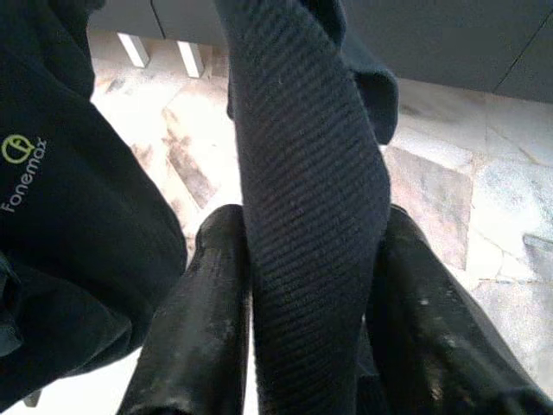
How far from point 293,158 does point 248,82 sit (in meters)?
0.02

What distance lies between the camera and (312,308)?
6.5 centimetres

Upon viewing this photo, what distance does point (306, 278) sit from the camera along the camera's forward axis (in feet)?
0.21

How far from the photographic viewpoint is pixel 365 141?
2.53 inches

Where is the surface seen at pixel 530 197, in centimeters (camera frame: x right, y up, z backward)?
(61.5, 2.3, -83.0)

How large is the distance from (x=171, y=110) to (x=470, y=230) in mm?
850

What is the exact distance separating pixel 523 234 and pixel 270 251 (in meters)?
0.93

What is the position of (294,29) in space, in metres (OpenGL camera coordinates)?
(0.003, 0.031, -0.060)

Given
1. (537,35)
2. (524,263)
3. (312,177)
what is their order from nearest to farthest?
(312,177), (537,35), (524,263)

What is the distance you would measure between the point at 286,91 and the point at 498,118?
3.487ft

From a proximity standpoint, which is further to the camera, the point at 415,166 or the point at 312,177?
the point at 415,166

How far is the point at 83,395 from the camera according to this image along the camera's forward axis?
0.71 metres

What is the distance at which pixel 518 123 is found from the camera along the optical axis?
0.91 metres

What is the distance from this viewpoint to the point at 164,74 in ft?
3.48

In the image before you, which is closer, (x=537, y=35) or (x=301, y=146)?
(x=301, y=146)

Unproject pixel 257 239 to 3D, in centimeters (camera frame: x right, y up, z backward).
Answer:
(-0.4, -0.6, -6.9)

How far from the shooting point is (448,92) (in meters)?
0.96

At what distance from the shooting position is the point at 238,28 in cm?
6.7

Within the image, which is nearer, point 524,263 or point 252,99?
point 252,99

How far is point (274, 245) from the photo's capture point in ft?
0.22

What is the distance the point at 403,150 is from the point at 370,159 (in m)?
0.90

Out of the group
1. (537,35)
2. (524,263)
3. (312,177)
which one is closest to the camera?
(312,177)
